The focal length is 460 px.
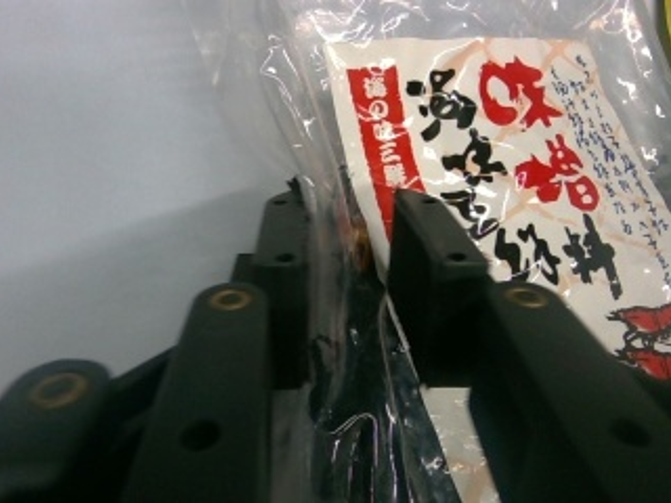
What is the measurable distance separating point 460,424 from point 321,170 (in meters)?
0.061

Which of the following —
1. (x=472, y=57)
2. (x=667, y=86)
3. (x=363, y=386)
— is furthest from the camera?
(x=667, y=86)

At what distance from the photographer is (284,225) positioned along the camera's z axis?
8.7cm

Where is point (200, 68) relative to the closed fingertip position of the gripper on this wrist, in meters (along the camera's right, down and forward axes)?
(-0.034, -0.040, 0.001)

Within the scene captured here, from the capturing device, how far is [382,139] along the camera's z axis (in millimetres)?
106

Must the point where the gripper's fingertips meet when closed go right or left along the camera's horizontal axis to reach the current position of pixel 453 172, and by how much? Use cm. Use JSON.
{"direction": "right", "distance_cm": 2.7}

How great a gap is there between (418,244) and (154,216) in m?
0.057

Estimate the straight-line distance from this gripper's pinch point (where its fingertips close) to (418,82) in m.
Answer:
0.042

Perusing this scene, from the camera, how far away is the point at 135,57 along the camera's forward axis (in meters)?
0.102

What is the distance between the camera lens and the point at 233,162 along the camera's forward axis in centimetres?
10.9

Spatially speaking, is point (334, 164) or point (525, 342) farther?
point (334, 164)

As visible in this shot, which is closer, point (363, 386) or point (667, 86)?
point (363, 386)

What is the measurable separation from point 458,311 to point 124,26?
0.096m

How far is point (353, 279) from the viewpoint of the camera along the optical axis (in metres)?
0.097

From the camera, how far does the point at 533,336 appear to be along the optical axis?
64 mm

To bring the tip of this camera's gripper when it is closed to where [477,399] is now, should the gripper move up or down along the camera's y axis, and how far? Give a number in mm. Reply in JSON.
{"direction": "down", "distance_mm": 28}

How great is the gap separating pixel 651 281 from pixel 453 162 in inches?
2.49

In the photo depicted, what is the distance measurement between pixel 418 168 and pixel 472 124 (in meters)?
0.021

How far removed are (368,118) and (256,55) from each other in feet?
0.101

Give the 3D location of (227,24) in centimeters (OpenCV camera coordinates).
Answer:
(-2.6, -5.4, 10.7)

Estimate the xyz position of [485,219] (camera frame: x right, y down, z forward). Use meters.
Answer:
(0.035, -0.008, 0.109)

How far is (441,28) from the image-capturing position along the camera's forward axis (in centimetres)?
13.5

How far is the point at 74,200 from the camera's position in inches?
3.62

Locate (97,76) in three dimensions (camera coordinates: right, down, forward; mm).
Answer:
(-52, -39, 98)

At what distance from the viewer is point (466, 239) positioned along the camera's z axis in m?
0.082

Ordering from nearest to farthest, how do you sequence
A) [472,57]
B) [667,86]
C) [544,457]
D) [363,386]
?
1. [544,457]
2. [363,386]
3. [472,57]
4. [667,86]

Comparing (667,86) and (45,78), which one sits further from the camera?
(667,86)
